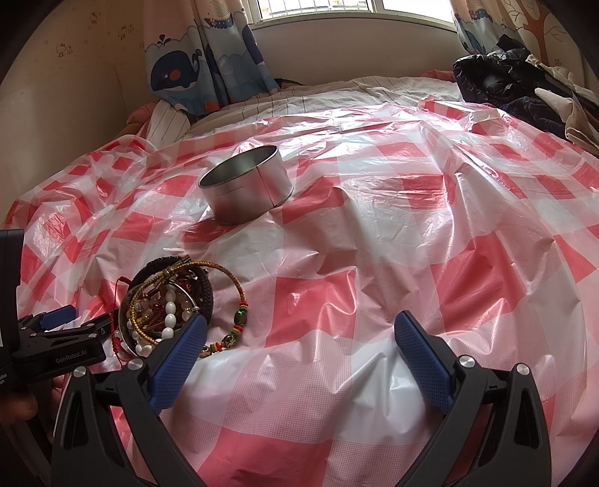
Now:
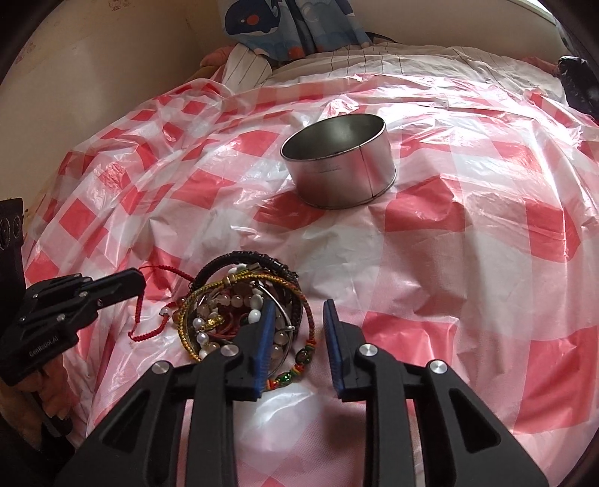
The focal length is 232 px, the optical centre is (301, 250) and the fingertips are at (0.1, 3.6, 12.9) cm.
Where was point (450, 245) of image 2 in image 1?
[334, 216]
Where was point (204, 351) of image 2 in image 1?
[139, 344]
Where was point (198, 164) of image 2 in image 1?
[131, 208]
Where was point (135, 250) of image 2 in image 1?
[85, 287]
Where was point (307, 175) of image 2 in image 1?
[219, 197]
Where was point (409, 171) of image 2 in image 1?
[302, 182]
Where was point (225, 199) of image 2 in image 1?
[158, 231]
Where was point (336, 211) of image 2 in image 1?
[246, 222]
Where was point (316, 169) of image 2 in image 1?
[225, 190]
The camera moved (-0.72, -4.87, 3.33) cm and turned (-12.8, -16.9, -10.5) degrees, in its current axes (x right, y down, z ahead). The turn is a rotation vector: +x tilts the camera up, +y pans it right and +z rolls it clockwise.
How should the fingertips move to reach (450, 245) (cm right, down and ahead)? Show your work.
Same point in image 1: (334, 216)
Lens distortion: significant, but it mostly cancels in the depth
Without the rotation = (334, 216) rotated by (12.8, 16.9, 10.5) degrees = (426, 169)
Shift in y = 169 − 245 = -76 px
Pixels from centre = 169 − 250 = -81 px
Depth = (focal length × move down − pixels from centre × move ahead) ÷ shift = (232 × (-4.87) − (-81) × 3.33) ÷ (-76) = (-1129.84 − (-269.73)) ÷ (-76) = -860.11 ÷ (-76) = 11.3 cm
Right of the camera ≈ 8.6 cm
Down from the camera ≈ -0.3 cm
Offset = (right, down, depth) − fingertips = (8.6, -0.3, 11.3) − (0.1, 3.6, 12.9) = (8.5, -3.9, -1.6) cm
If I closed now, would that point be between the fingertips? no
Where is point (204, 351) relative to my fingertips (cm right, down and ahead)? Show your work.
Same point in image 1: (139, 344)
Lens distortion: significant, but it mostly cancels in the depth
Without the rotation = (139, 344) rotated by (12.8, 16.9, 10.5) degrees = (223, 260)
Shift in y = 260 − 351 = -91 px
Pixels from centre = 260 − 250 = 10 px
Depth = (focal length × move down − pixels from centre × move ahead) ÷ shift = (232 × (-4.87) − 10 × 3.33) ÷ (-91) = (-1129.84 − 33.3) ÷ (-91) = -1163.14 ÷ (-91) = 12.8 cm
Right of the camera ≈ -6.1 cm
Down from the camera ≈ 6.5 cm
Offset = (right, down, depth) − fingertips = (-6.1, 6.5, 12.8) − (0.1, 3.6, 12.9) = (-6.2, 2.9, -0.1) cm
If I closed now, would that point be between the fingertips? no
